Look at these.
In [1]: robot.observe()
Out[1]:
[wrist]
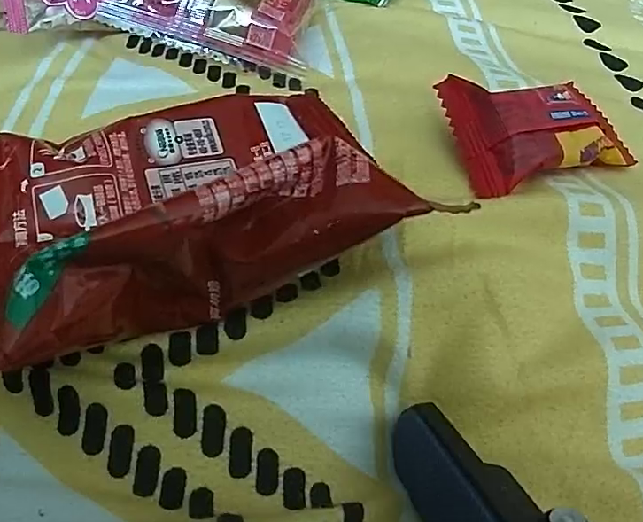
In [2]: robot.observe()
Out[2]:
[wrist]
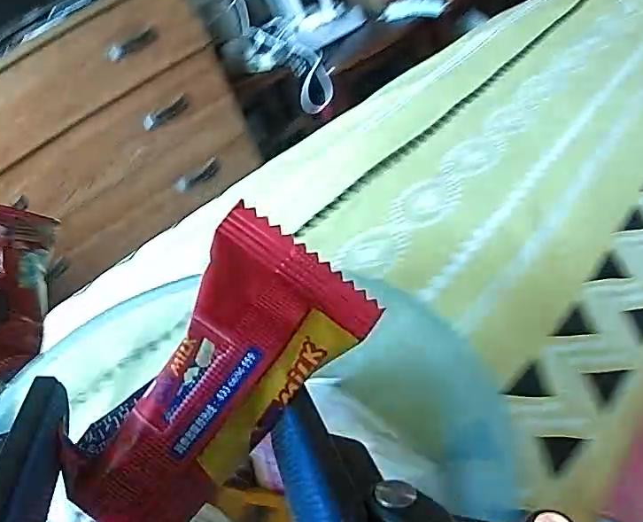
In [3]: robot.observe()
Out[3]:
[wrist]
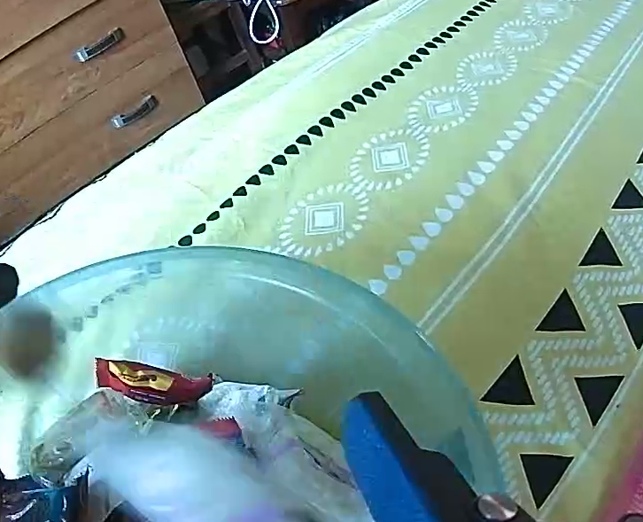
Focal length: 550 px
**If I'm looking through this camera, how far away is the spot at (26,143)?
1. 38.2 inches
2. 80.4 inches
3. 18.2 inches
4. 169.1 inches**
1.

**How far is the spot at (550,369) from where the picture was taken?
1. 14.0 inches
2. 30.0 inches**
1.

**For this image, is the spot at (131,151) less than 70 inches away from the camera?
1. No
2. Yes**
2.

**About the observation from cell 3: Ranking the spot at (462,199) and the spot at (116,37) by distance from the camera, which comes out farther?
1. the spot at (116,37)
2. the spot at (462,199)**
1.

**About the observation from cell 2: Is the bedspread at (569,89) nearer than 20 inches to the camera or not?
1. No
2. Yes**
1.

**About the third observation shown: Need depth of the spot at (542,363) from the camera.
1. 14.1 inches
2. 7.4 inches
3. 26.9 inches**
1.

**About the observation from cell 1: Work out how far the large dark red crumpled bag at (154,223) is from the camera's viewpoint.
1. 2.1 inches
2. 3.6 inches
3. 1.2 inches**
2.

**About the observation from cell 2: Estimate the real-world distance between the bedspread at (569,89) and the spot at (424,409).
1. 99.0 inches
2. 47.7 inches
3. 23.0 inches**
3.

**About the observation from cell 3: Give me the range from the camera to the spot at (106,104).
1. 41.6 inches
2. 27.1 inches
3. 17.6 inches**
1.

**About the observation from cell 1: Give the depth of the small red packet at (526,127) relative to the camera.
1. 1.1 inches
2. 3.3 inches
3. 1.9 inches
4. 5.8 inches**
4.

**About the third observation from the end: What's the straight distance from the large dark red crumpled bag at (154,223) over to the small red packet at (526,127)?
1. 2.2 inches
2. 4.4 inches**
2.

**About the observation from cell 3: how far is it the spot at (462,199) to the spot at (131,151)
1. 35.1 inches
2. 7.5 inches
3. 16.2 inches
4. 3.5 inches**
1.

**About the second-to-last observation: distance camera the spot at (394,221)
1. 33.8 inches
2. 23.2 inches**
2.

